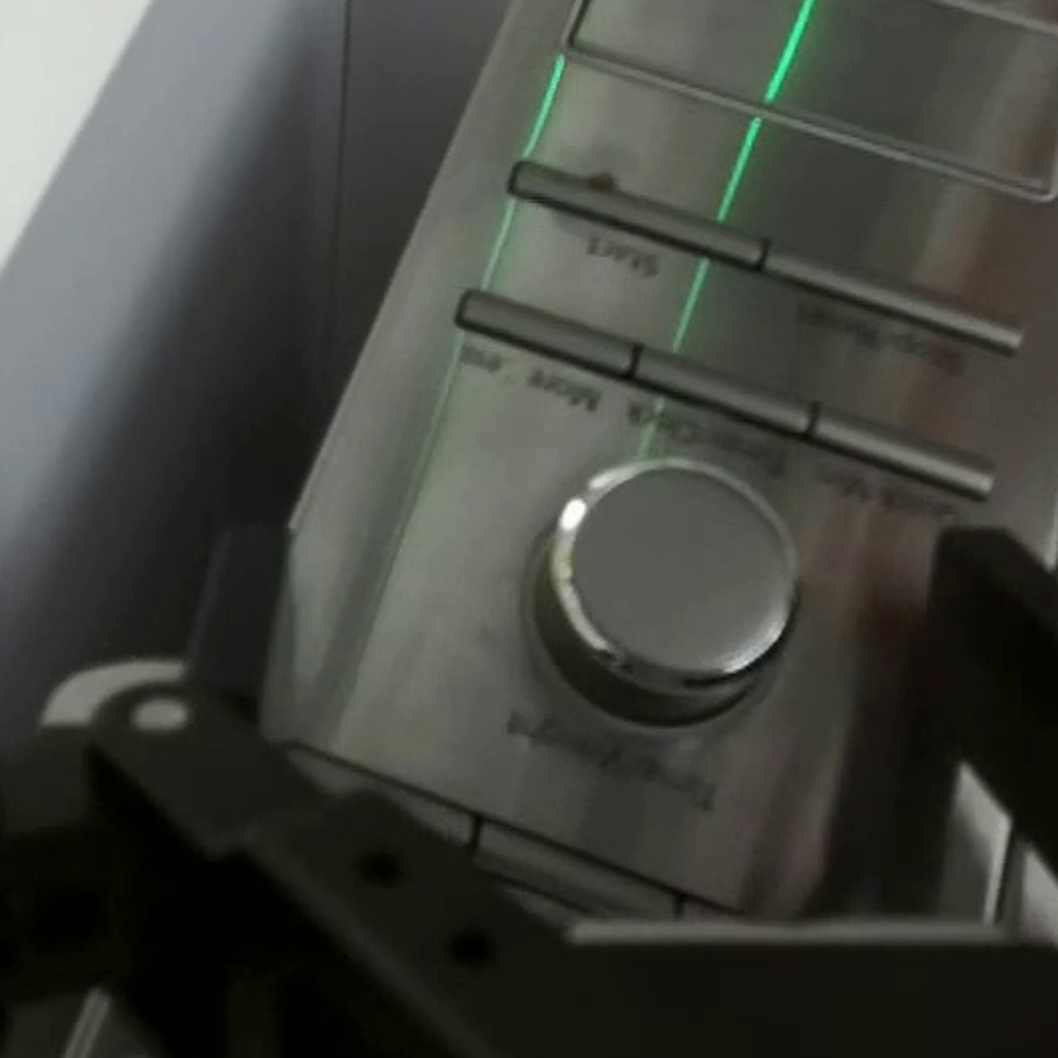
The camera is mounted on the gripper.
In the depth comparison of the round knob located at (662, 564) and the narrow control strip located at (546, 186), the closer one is the round knob.
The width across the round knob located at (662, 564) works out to 2.7 cm.
